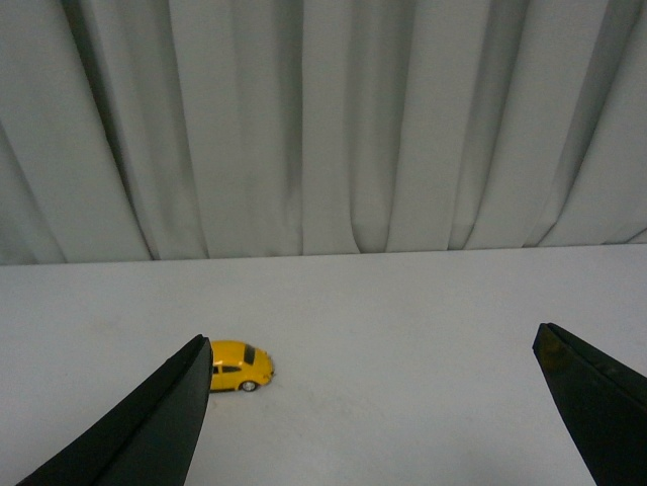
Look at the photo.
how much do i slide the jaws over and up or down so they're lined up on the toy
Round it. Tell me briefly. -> Translate 8 centimetres to the left and 21 centimetres down.
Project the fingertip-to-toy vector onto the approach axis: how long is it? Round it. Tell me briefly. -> 19 centimetres from the fingertips.
